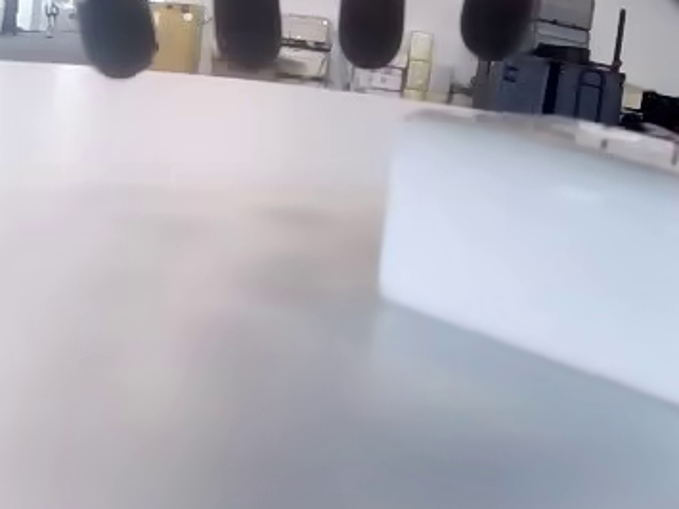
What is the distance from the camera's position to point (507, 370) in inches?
3.88

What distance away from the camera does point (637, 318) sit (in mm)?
95

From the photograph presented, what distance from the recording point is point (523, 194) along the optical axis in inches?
4.04

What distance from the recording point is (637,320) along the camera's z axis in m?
0.095

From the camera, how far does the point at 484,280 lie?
0.108m

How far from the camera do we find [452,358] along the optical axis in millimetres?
100

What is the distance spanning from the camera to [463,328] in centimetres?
11.2

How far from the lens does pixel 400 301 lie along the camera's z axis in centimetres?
11.8

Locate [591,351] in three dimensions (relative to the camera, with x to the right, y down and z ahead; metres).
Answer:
(0.033, 0.012, 0.100)

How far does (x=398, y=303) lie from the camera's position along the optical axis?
0.118 metres
